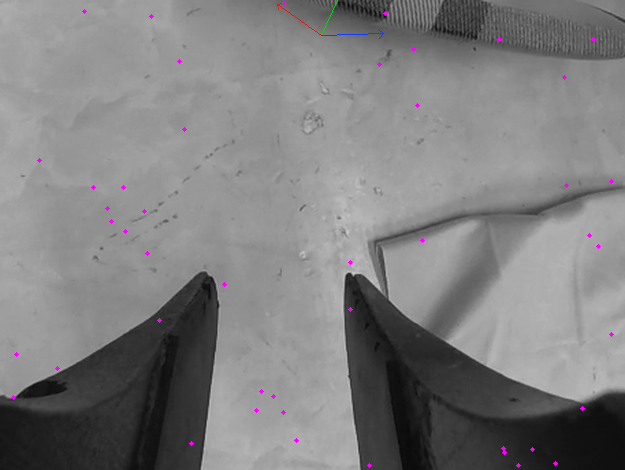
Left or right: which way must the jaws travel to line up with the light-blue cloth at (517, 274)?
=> Right.
